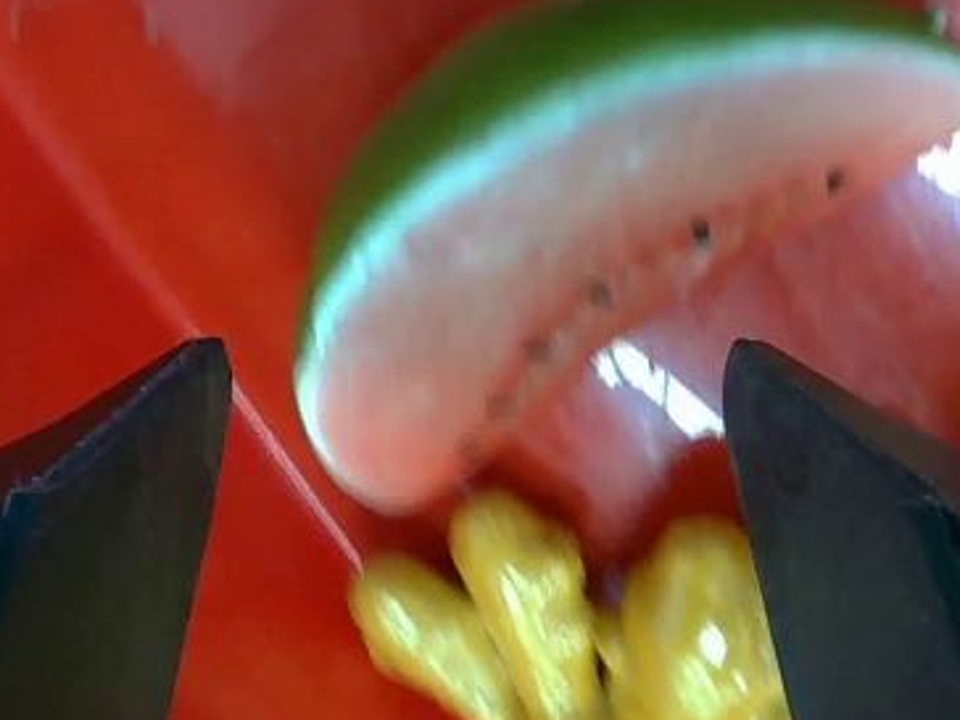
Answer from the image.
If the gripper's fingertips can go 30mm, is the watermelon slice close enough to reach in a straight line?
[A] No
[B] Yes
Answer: A
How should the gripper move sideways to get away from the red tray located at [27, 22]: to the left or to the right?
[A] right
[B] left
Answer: A
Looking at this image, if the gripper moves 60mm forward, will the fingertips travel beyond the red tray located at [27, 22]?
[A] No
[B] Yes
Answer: A
